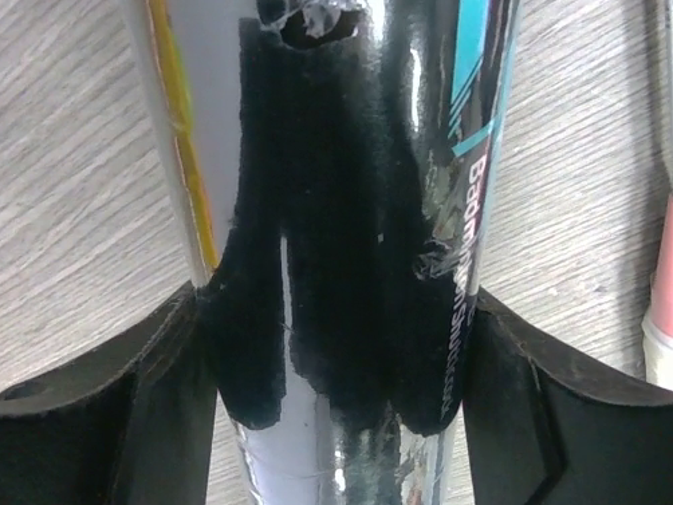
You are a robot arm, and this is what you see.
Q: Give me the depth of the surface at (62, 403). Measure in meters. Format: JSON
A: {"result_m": 0.068}
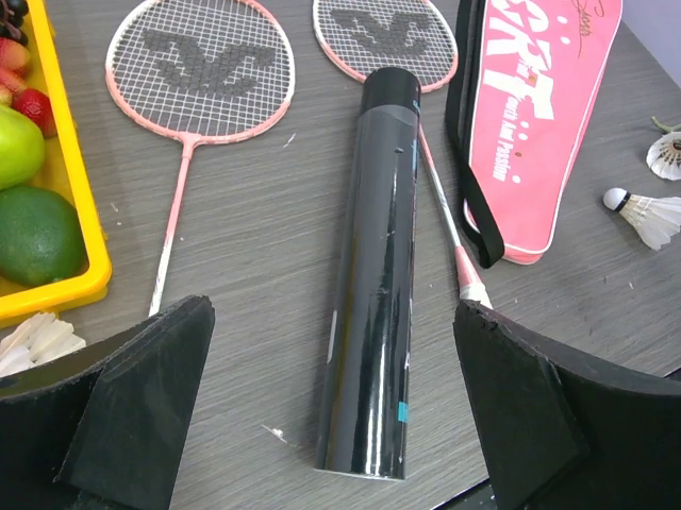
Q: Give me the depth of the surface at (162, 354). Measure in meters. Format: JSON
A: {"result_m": 0.109}
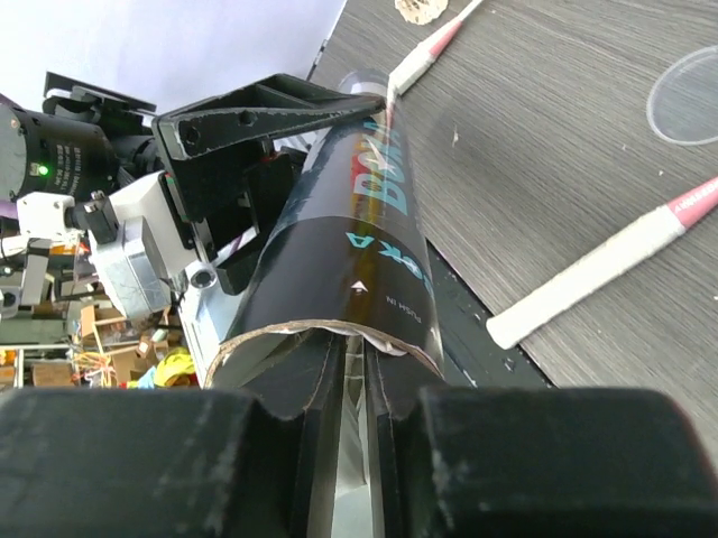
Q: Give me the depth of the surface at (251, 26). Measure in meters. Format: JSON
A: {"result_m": 0.668}
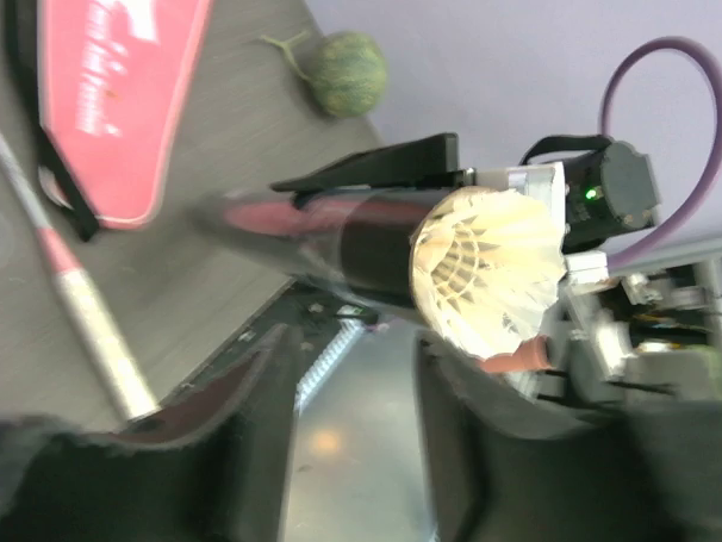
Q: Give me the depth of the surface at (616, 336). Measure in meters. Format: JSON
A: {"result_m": 1.306}
